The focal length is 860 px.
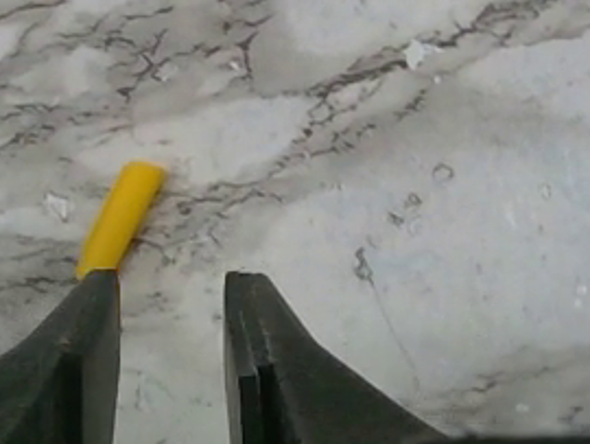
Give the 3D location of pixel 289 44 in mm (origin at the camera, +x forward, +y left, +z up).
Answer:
(268, 2, 55)

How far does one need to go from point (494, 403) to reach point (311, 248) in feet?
0.220

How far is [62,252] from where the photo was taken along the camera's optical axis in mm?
271

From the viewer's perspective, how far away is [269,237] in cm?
26.2

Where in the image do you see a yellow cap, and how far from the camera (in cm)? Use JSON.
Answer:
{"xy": [121, 219], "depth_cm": 25.9}

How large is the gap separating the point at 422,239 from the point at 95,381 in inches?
6.30

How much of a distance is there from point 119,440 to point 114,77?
11.5cm

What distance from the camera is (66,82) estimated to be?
27.8cm

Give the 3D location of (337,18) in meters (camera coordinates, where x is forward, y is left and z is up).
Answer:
(0.266, -0.013, 0.063)

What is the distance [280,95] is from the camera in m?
0.266

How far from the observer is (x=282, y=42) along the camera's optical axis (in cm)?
26.8

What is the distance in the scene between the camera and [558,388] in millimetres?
245

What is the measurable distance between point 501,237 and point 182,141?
0.328 feet

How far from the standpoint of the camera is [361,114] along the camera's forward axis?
0.859 feet

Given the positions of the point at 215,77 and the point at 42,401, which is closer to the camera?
the point at 42,401

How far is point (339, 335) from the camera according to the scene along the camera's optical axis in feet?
0.838

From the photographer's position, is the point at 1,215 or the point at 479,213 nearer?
the point at 479,213
